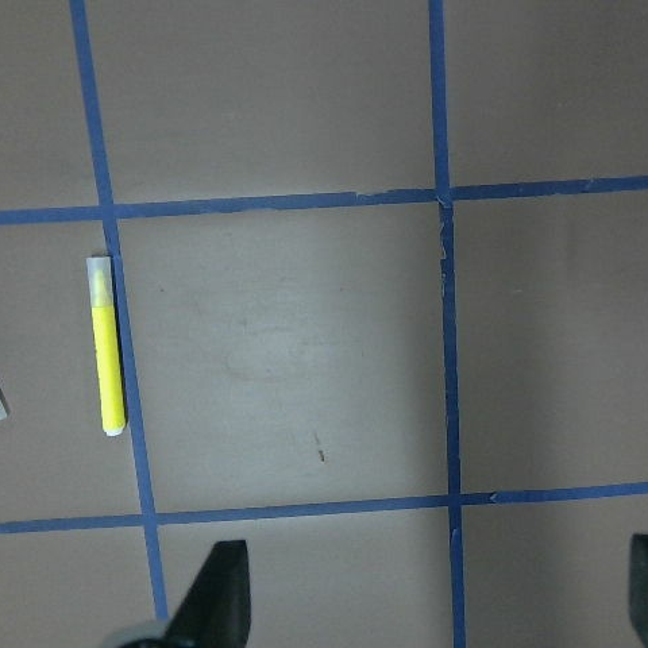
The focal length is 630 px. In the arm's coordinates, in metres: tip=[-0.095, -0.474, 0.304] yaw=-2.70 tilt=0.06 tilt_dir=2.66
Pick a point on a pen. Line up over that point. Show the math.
Pen: pixel (100, 273)
Going straight down, the gripper lands at: (390, 335)
Offset right in the picture ≈ -0.207 m
Offset up in the picture ≈ 0.053 m
Picture right, in the arm's axes = (cos(yaw), sin(yaw)) = (cos(-2.70), sin(-2.70)) = (-0.904, -0.427)
Picture up, in the arm's axes = (-sin(yaw), cos(yaw)) = (0.427, -0.904)
Move = offset right · picture right + offset up · picture up = -0.207 · (-0.904, -0.427) + 0.053 · (0.427, -0.904) = (0.210, 0.040) m
New position = tip + move = (-0.095, -0.474) + (0.210, 0.040) = (0.115, -0.434) m
Distance to move = √(0.210² + 0.040²) = 0.214 m
Lined up to begin with (within 0.02 m)? 0.214 ≥ 0.02, so no
